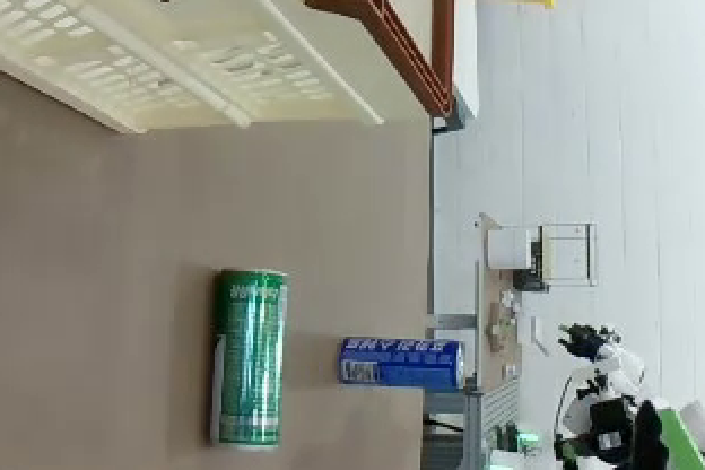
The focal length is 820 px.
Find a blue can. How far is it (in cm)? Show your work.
Position in the image: (428, 364)
Endpoints: (339, 362), (461, 365)
Span in the image = √((461 - 339)² + (365 - 362)²) = 122 px
Real span ≈ 12.9 cm
Distance = focal length · real span / span in the image = 820 · 12.9 / 122 = 86.7 cm
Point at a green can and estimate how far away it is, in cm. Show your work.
Position in the image: (251, 301)
Endpoints: (243, 448), (253, 272)
Span in the image = √((253 - 243)² + (448 - 272)²) = 176 px
Real span ≈ 12.9 cm
Distance = focal length · real span / span in the image = 820 · 12.9 / 176 = 60.1 cm
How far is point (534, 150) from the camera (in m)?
4.51
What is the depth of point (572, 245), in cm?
312.8
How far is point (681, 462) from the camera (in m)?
0.11
